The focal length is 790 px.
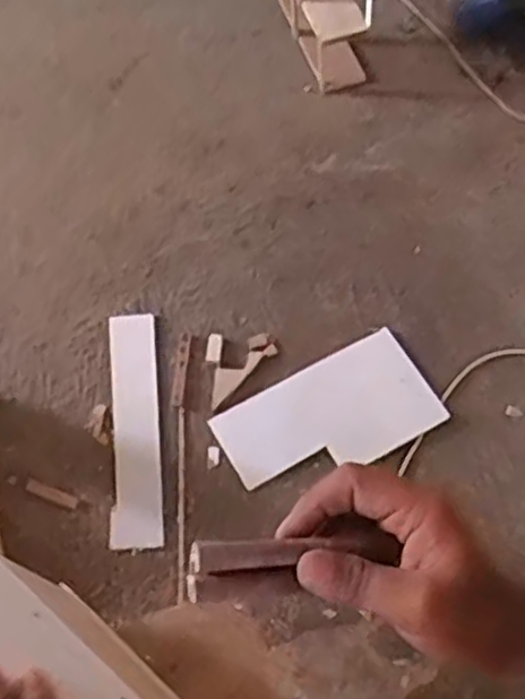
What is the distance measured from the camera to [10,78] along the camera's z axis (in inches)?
75.77

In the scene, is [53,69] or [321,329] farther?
[53,69]

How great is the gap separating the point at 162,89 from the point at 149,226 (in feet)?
1.09

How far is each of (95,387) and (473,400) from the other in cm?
71.8

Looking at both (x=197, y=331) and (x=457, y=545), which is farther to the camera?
(x=197, y=331)

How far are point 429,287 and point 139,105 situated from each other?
0.82 meters

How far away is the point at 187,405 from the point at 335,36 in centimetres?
79.7

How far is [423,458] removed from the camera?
145.0 centimetres

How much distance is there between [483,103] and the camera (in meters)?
1.80

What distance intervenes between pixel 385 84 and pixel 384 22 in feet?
0.81

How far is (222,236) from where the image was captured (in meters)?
1.77

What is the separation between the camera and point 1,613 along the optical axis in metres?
0.49

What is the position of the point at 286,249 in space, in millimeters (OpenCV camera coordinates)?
(55, -215, 1739)

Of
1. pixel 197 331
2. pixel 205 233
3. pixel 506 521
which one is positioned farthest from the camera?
pixel 205 233

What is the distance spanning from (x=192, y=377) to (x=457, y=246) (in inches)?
23.86

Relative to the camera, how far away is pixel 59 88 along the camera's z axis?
1.93 meters

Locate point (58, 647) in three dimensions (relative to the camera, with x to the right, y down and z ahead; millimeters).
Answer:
(-122, 179, 473)

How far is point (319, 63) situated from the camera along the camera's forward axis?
173.5 cm

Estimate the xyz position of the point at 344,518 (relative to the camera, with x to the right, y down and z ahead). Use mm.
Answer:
(40, 84, 383)

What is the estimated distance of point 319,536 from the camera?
1.247ft

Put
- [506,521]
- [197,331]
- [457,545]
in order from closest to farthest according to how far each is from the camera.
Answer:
[457,545], [506,521], [197,331]

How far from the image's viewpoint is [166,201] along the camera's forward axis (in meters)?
1.87

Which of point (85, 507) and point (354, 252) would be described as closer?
point (85, 507)
